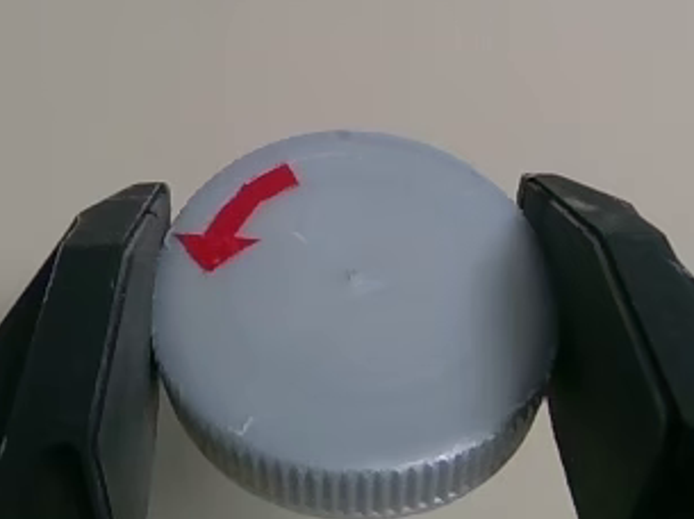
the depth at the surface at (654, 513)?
Approximately 0.090m
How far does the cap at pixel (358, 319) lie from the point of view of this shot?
Approximately 0.106m
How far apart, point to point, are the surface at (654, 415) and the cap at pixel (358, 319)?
Approximately 0.034m
